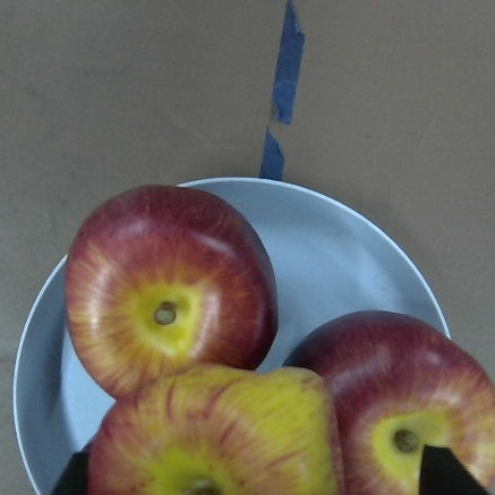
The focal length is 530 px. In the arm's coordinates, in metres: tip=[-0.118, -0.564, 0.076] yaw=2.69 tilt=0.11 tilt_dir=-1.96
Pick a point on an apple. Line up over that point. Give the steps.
Apple: at (172, 289)
Spot straight below the gripper: (257, 462)
Offset right in the image ≈ -0.026 m
Offset up in the image ≈ 0.053 m
Image right, in the arm's axes = (cos(yaw), sin(yaw)) = (cos(2.69), sin(2.69)) = (-0.900, 0.436)
Image up, in the arm's axes = (-sin(yaw), cos(yaw)) = (-0.436, -0.900)
Move = offset right · image right + offset up · image up = -0.026 · (-0.900, 0.436) + 0.053 · (-0.436, -0.900) = (0.000, -0.059) m
Goal = tip + move = (-0.118, -0.564) + (0.000, -0.059) = (-0.118, -0.623) m
Distance to move = √(0.000² + (-0.059)²) = 0.059 m
Already lined up (within 0.02 m)? 0.059 ≥ 0.02, so no
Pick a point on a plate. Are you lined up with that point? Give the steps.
Plate: at (338, 266)
Spot straight below the gripper: (257, 462)
Offset right in the image ≈ 0.039 m
Offset up in the image ≈ 0.060 m
Image right, in the arm's axes = (cos(yaw), sin(yaw)) = (cos(2.69), sin(2.69)) = (-0.900, 0.436)
Image up, in the arm's axes = (-sin(yaw), cos(yaw)) = (-0.436, -0.900)
Move = offset right · image right + offset up · image up = 0.039 · (-0.900, 0.436) + 0.060 · (-0.436, -0.900) = (-0.061, -0.037) m
Goal = tip + move = (-0.118, -0.564) + (-0.061, -0.037) = (-0.179, -0.601) m
Distance to move = √((-0.061)² + (-0.037)²) = 0.071 m
Lined up (within 0.02 m)? 0.071 ≥ 0.02, so no
